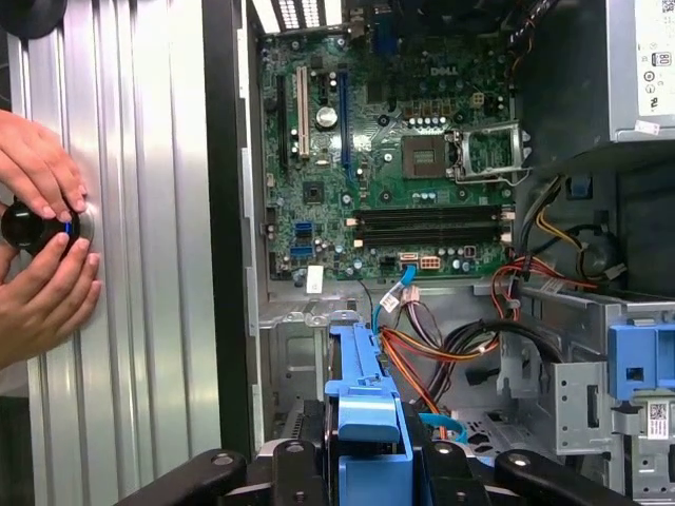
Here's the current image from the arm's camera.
> What is the distance between the camera and the black round knob at column 26, row 226? (Unit: inches) Return JSON.
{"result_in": 15.5}
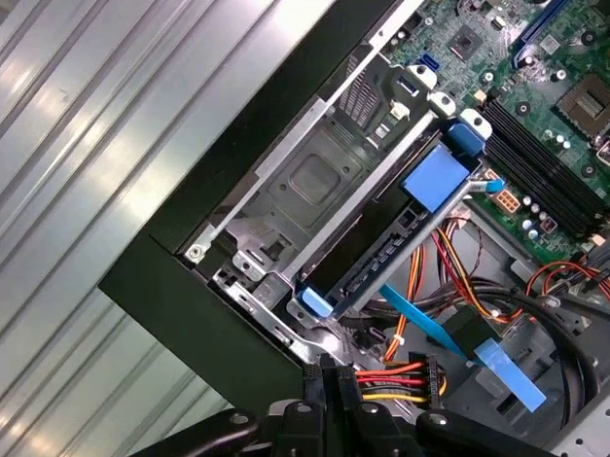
> What is the distance between the camera and the disk at column 382, row 250? (Unit: inches) Return JSON.
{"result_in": 7.5}
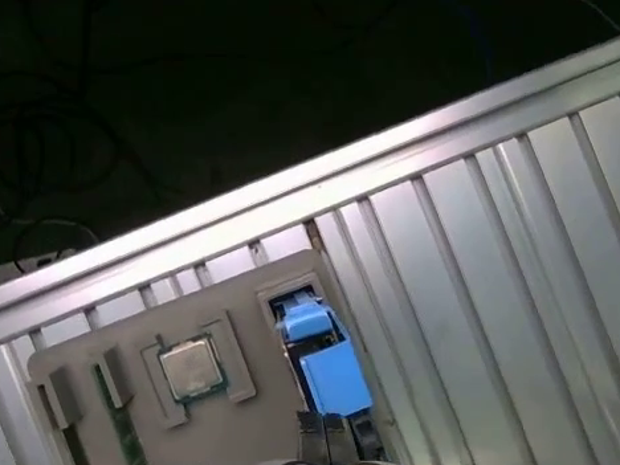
> What is the distance between the camera and the spot at pixel column 43, row 160? (Unit: inches) Return JSON.
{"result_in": 45.9}
